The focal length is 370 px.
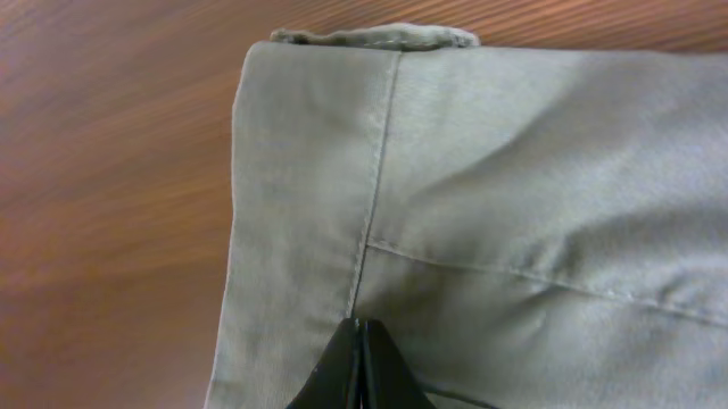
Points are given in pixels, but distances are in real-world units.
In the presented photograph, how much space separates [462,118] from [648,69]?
0.132 ft

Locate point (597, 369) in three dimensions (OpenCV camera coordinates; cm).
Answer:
(5.3, 3.8, 8.2)

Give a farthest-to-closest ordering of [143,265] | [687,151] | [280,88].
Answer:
1. [143,265]
2. [280,88]
3. [687,151]

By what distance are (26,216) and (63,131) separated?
1.64 inches

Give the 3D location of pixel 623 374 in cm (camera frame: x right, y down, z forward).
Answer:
(5.8, 3.8, 8.0)

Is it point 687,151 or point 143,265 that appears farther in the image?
point 143,265

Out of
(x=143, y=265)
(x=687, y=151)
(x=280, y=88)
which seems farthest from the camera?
(x=143, y=265)

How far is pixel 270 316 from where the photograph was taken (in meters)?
0.113

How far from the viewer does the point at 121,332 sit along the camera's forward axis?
135 millimetres

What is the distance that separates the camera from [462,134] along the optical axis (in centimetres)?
9.3

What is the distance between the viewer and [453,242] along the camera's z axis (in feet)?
0.309

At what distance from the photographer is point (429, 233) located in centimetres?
9.6

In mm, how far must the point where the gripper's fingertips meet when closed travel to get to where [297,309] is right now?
24

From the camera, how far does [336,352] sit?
0.073 meters

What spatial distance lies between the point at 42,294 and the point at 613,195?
0.671 ft

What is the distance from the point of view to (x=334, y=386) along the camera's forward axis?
0.198 ft

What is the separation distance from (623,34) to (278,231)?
0.335 ft

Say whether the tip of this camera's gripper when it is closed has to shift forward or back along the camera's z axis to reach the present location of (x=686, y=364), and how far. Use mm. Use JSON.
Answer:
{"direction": "back", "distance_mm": 19}

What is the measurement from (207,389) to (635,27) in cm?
15.6

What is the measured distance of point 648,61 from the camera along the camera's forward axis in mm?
80

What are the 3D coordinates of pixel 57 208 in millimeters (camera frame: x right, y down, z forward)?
(-125, 2, 151)

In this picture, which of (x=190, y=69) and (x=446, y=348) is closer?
(x=446, y=348)

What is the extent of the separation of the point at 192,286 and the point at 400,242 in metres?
0.074

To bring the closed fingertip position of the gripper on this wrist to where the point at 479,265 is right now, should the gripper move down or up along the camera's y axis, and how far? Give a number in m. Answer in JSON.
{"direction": "up", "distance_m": 0.019}

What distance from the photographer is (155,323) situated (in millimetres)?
129

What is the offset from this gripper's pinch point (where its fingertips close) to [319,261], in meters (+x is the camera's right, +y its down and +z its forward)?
(-0.012, -0.018, 0.013)
